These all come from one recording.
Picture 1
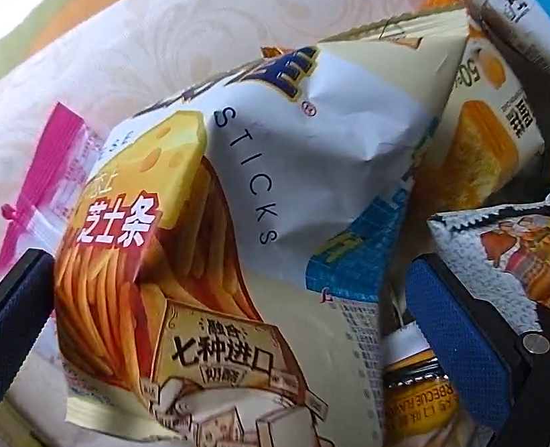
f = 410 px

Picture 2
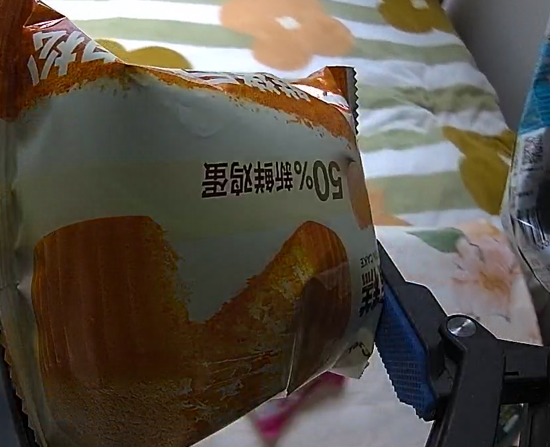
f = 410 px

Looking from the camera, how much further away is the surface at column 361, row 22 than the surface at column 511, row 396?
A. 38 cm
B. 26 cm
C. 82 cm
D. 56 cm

C.

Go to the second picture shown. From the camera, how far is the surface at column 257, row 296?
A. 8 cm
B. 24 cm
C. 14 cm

A.

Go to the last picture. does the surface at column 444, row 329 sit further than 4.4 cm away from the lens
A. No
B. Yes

B.

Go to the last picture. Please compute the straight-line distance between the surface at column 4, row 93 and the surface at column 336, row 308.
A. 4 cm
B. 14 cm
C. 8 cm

C.

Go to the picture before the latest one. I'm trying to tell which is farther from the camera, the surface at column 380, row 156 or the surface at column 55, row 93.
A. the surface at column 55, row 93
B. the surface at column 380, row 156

A.

